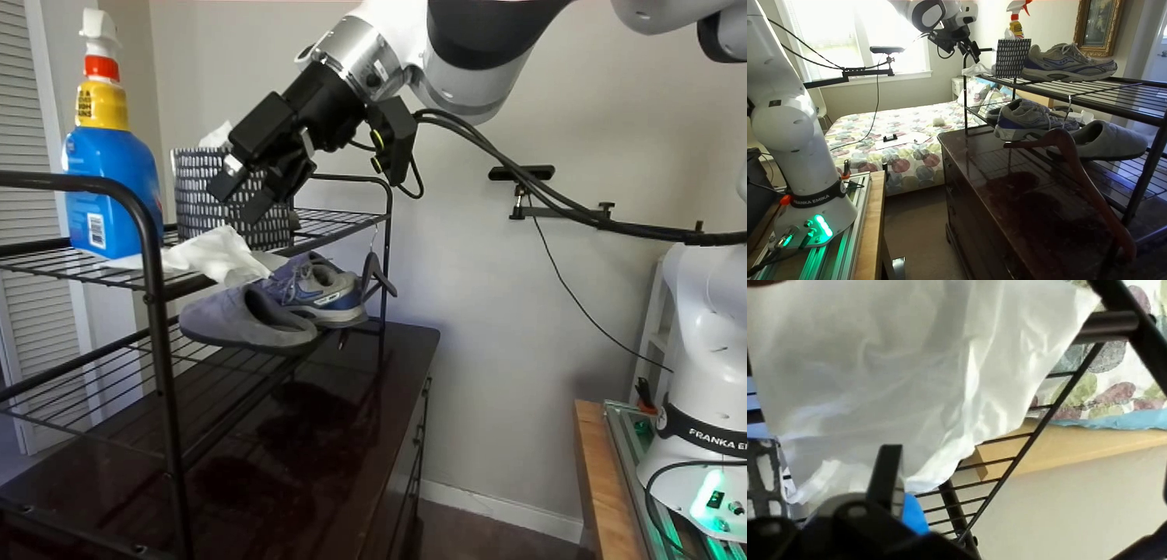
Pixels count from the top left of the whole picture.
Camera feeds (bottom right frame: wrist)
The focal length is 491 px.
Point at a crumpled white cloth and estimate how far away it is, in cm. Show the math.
Pixel: (889, 349)
Edges: (760, 405), (1074, 338)
Size in the image = √((1074 - 760)² + (405 - 338)²) = 321 px
Physical size ≈ 11.6 cm
Distance from the camera = focal length · physical size / size in the image = 491 · 11.6 / 321 = 17.7 cm
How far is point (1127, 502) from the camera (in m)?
1.457
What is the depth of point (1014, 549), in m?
1.279
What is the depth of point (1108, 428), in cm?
141.0
